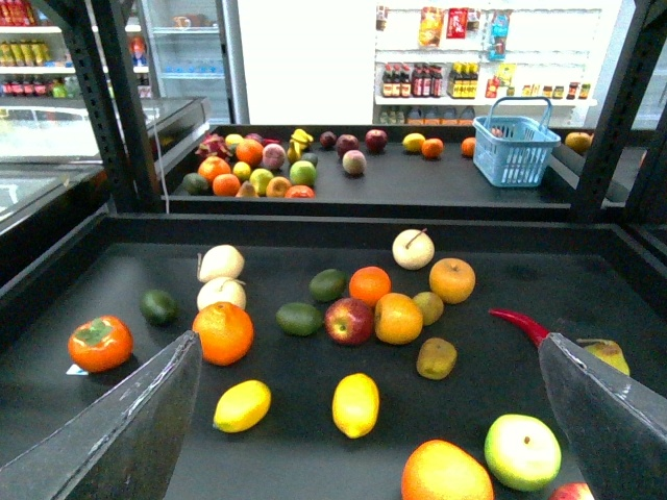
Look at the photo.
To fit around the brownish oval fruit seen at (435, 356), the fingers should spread 0.055 m.
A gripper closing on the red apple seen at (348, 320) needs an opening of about 0.080 m.
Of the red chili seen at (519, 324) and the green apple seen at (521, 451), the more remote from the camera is the red chili.
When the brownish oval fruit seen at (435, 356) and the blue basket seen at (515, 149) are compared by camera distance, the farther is the blue basket.
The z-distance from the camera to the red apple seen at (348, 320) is 0.677 m.
